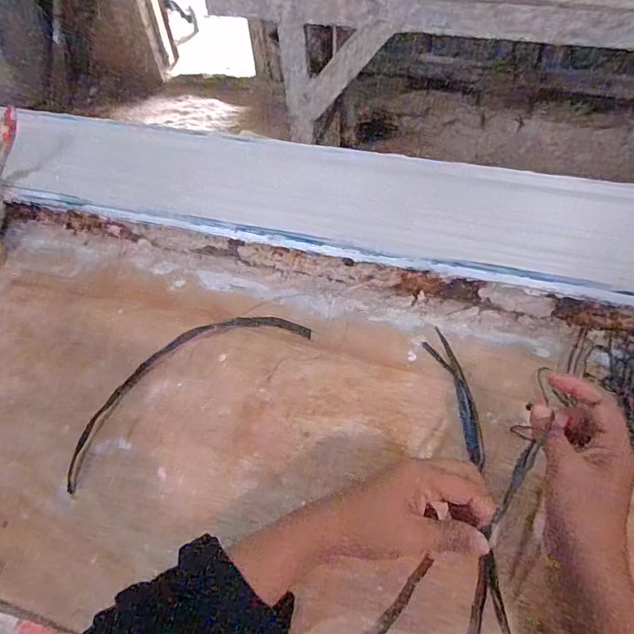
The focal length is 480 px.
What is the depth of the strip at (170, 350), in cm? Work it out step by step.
Edge pixels: (66, 489), (310, 328)
True span ≈ 30.1 cm
Span in pixels = √((310 - 66)² + (489 - 328)²) = 292 px
Depth = focal length · true span / span in pixels = 480 · 30.1 / 292 = 49.5 cm
